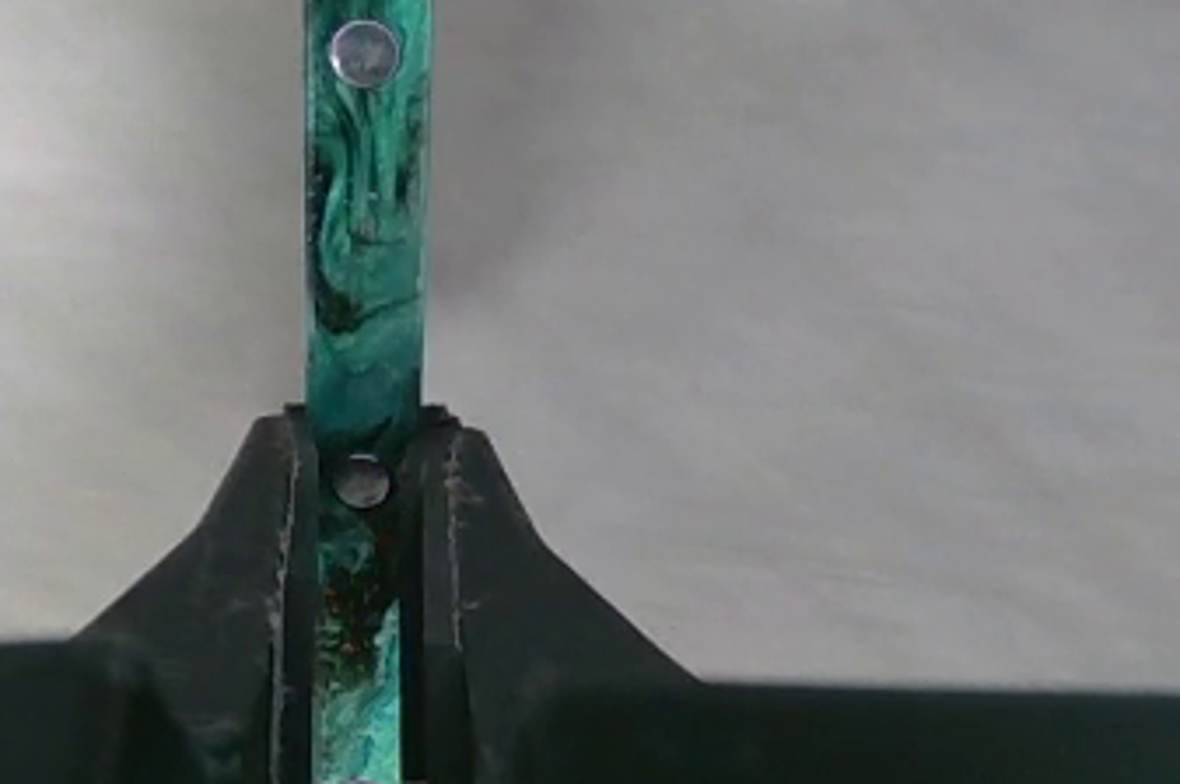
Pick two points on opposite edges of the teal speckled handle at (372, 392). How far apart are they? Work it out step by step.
Actual span ~ 1.1 cm
Edges: (309, 392), (418, 392)
Span in pixels = 418 - 309 = 109 px
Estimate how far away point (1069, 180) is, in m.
0.18
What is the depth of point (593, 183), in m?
0.18
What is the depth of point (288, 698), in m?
0.08
